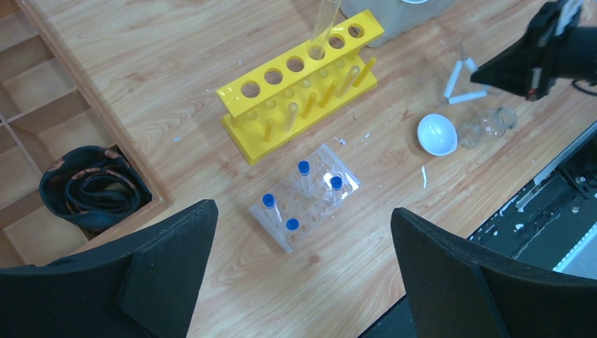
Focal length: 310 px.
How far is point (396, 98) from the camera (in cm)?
48.0
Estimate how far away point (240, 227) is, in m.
0.402
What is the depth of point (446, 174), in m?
0.467
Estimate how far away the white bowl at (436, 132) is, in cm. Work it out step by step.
Physical size ≈ 6.4 cm
Opposite edges: (437, 114), (437, 155)
Apparent size = 155 - 114 = 41 px
Distance from the camera = focal length * physical size / apparent size = 310 * 6.4 / 41 = 48.4 cm
